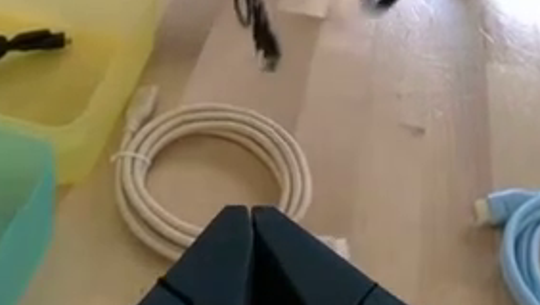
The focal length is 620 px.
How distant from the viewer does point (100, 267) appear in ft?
1.255

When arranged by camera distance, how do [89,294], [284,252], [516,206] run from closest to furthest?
[284,252] < [89,294] < [516,206]

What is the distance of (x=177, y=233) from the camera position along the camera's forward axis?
39.4 cm

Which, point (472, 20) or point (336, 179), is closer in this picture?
point (336, 179)

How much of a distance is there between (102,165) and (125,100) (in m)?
0.066

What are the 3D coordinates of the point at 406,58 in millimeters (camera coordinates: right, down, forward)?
(115, -81, 547)

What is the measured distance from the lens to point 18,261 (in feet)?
1.127

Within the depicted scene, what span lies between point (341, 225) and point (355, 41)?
0.651 ft

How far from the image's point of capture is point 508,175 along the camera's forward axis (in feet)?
1.548

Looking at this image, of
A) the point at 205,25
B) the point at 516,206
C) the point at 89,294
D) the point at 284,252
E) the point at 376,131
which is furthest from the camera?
the point at 205,25

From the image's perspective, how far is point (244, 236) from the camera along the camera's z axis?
0.091 metres

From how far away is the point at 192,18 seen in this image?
55.6cm

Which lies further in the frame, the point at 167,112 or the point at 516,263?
the point at 167,112

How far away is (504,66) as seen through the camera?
1.815 ft

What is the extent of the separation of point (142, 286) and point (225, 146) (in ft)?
0.420

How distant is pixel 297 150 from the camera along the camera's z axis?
45.5 centimetres

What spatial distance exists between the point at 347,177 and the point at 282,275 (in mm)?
376

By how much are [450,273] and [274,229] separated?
1.120 feet

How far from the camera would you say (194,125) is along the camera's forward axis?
0.461 m

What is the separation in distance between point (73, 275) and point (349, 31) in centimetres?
32.5

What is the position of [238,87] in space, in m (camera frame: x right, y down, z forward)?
(-0.027, -0.053, 0.502)

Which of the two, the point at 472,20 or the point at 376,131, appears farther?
the point at 472,20

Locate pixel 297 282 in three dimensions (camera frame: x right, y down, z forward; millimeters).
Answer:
(3, 16, 77)
